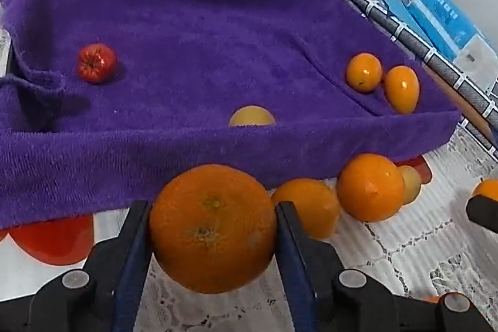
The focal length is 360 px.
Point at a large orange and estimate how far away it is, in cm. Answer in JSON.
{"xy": [213, 228], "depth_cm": 9.9}
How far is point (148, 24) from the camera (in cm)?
28.2
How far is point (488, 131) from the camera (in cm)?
28.7
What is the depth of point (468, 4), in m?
0.578
